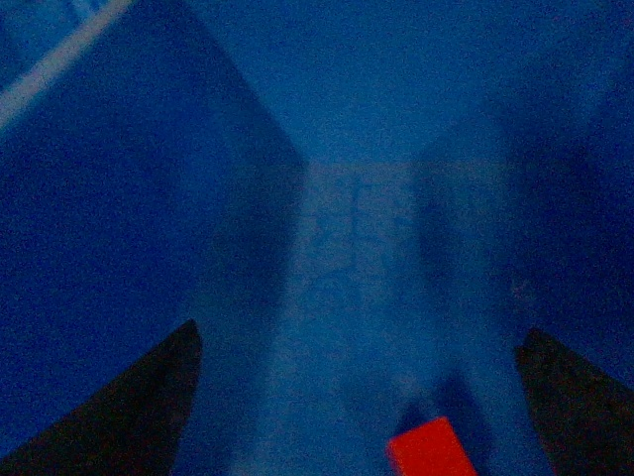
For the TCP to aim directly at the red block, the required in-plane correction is 3.9cm to the right and 10.0cm down.
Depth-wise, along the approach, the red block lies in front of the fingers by 3.6cm.
